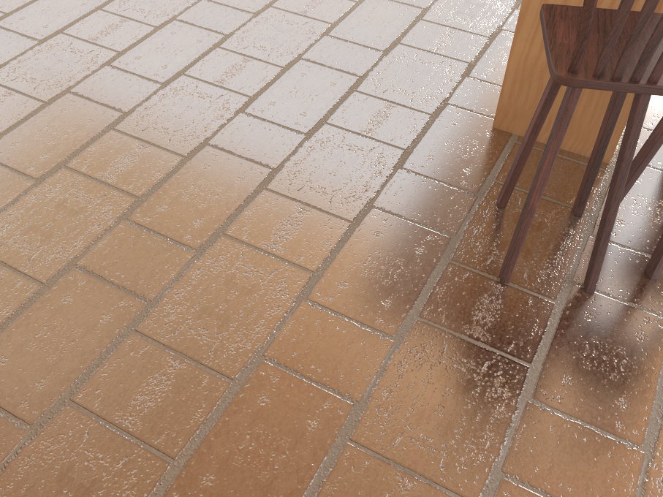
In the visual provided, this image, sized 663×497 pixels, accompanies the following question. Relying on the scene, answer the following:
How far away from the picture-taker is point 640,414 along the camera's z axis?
2009 millimetres

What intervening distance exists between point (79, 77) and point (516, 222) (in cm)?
223

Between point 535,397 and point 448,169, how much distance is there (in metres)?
1.11

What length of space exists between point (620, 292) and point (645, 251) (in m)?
0.25

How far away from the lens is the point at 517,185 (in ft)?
8.93

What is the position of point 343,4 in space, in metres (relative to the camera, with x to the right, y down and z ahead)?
(0.07, -1.43, 3.78)

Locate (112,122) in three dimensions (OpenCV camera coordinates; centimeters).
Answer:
(-101, -58, 298)

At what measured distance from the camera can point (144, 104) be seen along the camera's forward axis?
3.08 meters

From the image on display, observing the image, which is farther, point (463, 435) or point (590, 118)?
point (590, 118)

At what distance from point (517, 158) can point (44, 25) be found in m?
2.70

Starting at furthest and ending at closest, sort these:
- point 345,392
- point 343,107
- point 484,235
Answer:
point 343,107 → point 484,235 → point 345,392

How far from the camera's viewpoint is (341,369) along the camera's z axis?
2107 millimetres

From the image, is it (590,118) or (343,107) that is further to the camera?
(343,107)

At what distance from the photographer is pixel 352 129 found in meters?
2.97

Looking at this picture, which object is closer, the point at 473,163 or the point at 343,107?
the point at 473,163

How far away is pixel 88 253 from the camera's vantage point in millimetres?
2435

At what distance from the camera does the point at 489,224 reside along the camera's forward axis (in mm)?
2560

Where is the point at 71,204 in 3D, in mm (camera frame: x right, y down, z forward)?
(-1045, -178, 2613)

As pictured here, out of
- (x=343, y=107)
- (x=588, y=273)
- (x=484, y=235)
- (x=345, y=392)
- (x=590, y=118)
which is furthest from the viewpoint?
(x=343, y=107)

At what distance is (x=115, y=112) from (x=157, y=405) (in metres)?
1.58

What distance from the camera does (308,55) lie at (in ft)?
11.1

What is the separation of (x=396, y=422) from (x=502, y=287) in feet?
2.23

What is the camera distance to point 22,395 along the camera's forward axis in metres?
2.04
